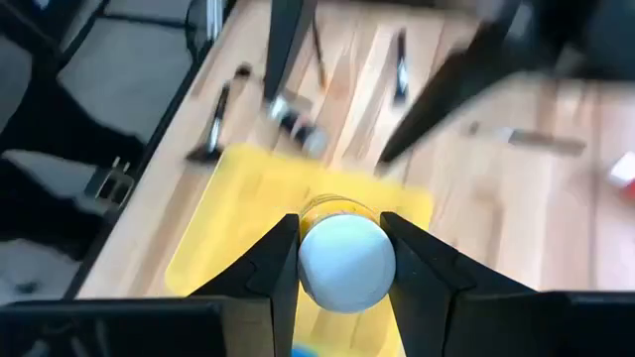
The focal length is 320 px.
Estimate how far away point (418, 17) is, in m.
0.519
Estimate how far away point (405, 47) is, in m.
0.500
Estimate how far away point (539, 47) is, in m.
0.122
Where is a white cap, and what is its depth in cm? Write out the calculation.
Position in the image: (347, 252)
Endpoints: (347, 214), (347, 312)
Span in pixels = 312 − 214 = 98 px
Real span ≈ 2.7 cm
Distance = focal length × real span ÷ span in pixels = 320 × 2.7 ÷ 98 = 8.8 cm
